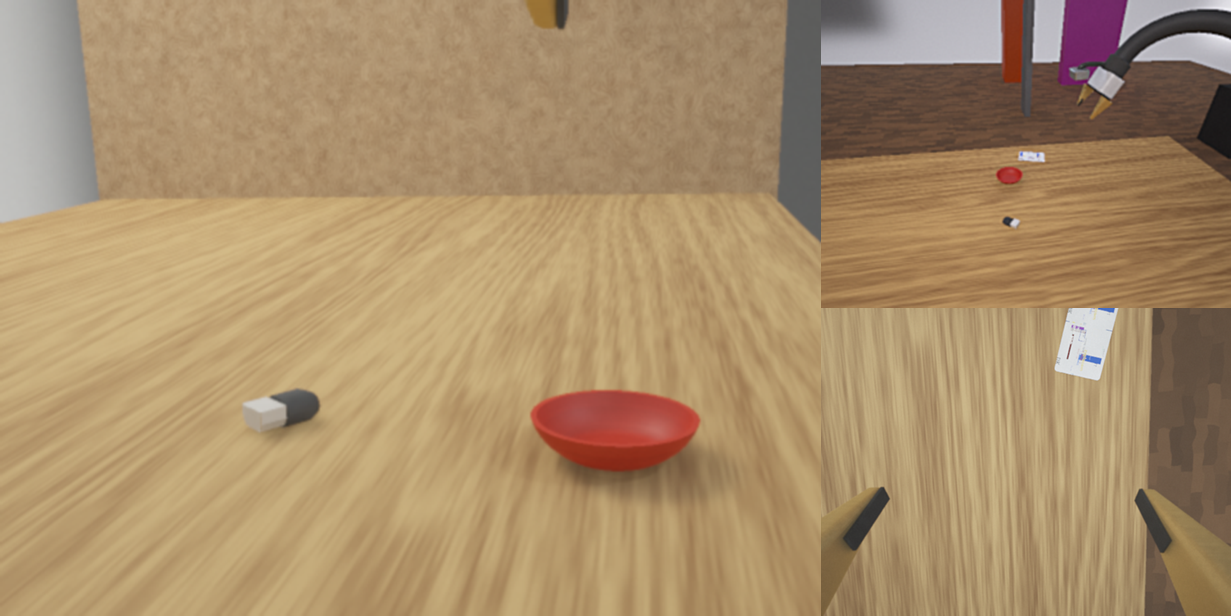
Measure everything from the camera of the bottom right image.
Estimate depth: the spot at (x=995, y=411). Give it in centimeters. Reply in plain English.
Relative to the camera, the spot at (x=995, y=411) sits at a depth of 27.9 centimeters.
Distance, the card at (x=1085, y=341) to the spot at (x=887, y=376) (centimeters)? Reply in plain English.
The vector from the card at (x=1085, y=341) to the spot at (x=887, y=376) has a length of 24.3 centimeters.
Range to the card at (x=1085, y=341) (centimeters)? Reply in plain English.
The range from the camera to the card at (x=1085, y=341) is 26.4 centimeters.
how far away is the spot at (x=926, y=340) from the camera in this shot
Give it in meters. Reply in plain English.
The spot at (x=926, y=340) is at a depth of 0.273 meters.
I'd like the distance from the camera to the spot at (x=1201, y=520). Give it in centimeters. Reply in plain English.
The depth of the spot at (x=1201, y=520) is 95.6 centimeters.
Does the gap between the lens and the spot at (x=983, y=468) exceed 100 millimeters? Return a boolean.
True
